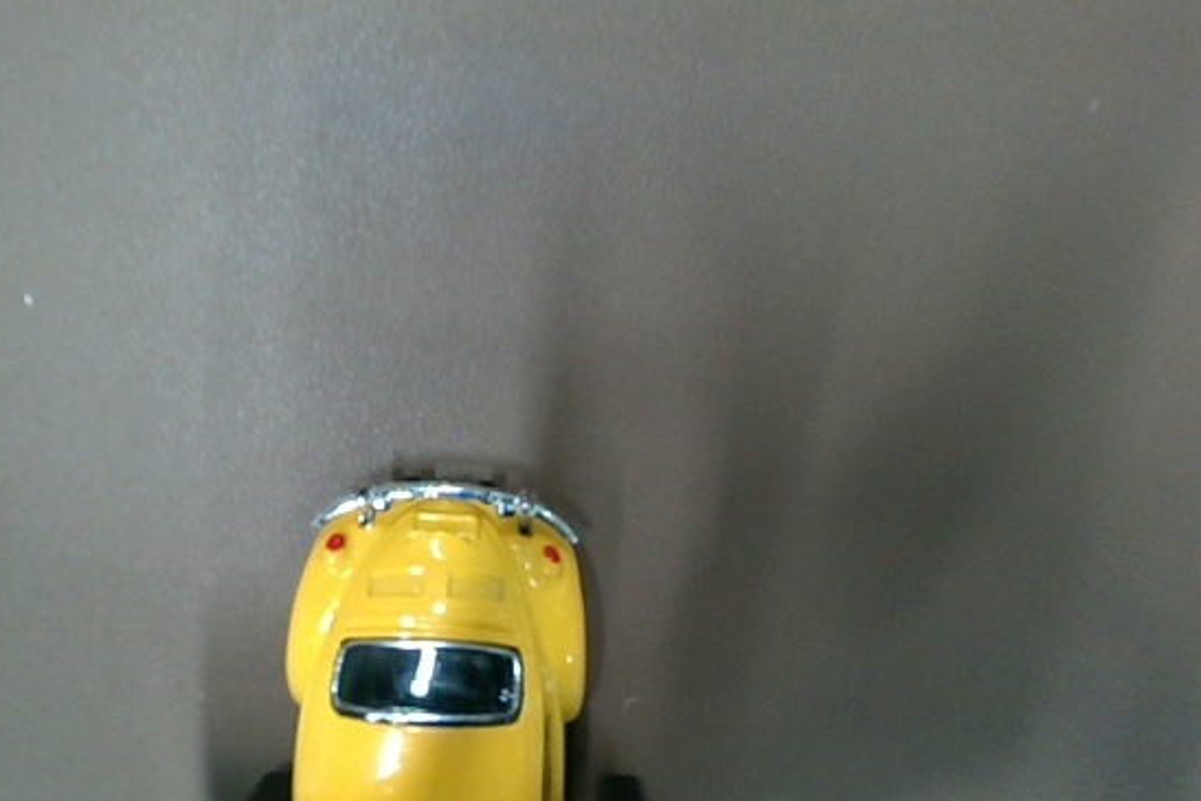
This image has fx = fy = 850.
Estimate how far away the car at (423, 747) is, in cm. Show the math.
True size ≈ 3.9 cm
Endpoints: (297, 747), (563, 747)
Size in the image = 563 - 297 = 266 px
Depth = focal length × true size / size in the image = 850 × 3.9 / 266 = 12.5 cm
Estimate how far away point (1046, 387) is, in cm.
13.6
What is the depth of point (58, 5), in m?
0.126
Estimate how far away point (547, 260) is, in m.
0.133
